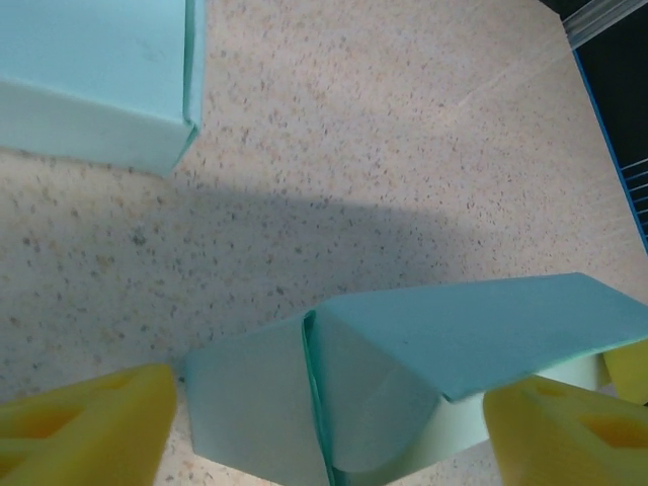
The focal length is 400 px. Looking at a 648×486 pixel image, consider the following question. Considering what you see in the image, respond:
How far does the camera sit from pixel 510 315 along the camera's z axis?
113mm

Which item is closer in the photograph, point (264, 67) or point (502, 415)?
point (502, 415)

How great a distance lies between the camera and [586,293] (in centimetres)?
15.4

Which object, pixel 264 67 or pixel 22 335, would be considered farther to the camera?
pixel 264 67

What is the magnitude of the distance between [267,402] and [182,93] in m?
0.123

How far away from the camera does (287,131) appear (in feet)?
0.790

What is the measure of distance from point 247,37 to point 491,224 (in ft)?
0.793

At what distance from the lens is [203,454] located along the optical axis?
0.154 metres

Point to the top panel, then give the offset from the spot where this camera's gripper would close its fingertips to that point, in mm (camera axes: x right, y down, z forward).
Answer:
[486,324], offset (41, -13, 10)

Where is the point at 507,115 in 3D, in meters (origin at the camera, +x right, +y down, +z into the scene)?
(0.198, -0.137, 0.422)

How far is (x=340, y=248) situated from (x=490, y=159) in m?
0.218

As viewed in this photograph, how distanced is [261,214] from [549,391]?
0.163m

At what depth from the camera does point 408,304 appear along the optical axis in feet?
0.348

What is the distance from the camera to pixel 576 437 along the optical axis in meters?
0.061

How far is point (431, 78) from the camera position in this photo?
356mm

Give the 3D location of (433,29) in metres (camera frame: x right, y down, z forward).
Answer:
(0.109, -0.210, 0.387)

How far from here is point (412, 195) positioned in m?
0.290

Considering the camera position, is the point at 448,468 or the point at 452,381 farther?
the point at 448,468
